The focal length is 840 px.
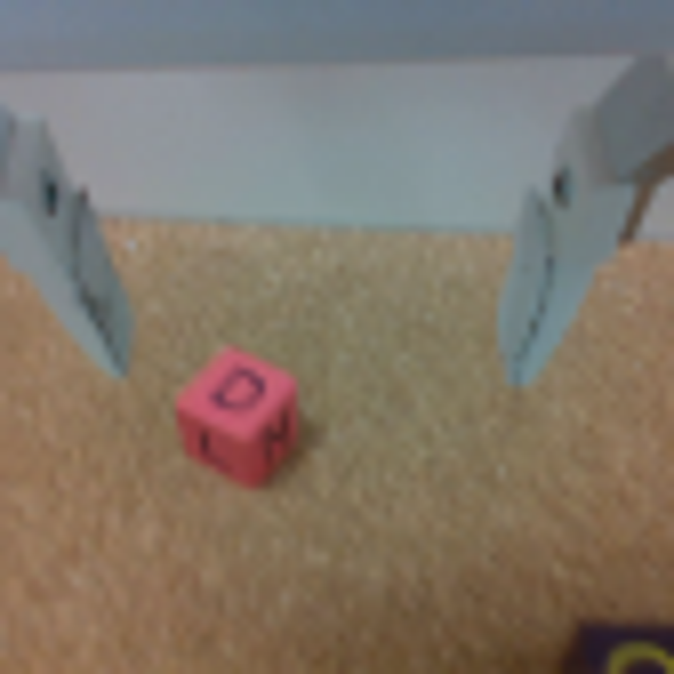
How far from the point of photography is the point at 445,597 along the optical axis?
0.305m

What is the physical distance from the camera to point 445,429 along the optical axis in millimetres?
354

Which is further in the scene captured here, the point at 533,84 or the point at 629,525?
the point at 533,84

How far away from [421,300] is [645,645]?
0.623 feet

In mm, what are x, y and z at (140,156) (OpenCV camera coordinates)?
(-104, -92, 430)

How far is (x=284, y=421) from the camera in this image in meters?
0.327

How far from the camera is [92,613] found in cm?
30.2

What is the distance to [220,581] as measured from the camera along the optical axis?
12.16 inches

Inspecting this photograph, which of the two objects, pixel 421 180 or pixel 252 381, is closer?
pixel 252 381

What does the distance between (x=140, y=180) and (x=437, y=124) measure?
154 mm

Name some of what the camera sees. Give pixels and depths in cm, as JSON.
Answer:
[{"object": "red block", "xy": [236, 413], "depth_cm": 31.4}, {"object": "cork", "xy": [445, 501], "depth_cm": 33.1}]

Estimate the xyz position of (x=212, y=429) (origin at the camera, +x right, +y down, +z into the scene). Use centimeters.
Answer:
(-4.9, 3.4, 31.5)

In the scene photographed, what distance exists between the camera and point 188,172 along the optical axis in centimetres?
43.1

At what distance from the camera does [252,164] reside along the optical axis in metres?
0.427

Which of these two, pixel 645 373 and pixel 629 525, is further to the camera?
pixel 645 373

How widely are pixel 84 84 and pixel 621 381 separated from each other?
11.50 inches

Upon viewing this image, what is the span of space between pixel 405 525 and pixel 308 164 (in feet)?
0.635

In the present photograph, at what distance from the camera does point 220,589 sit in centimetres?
30.7
